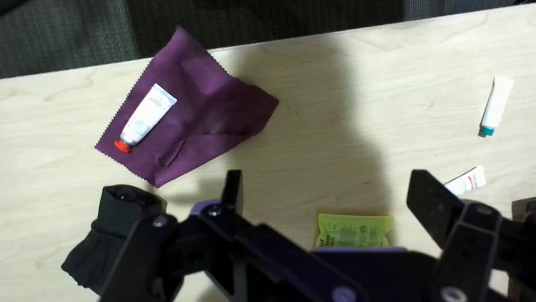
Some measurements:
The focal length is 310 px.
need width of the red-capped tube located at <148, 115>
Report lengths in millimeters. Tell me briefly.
The red-capped tube located at <148, 115> measures 26 millimeters across.
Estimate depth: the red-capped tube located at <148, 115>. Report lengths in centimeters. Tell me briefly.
Along the camera's viewing axis, the red-capped tube located at <148, 115> is 35.2 centimeters out.
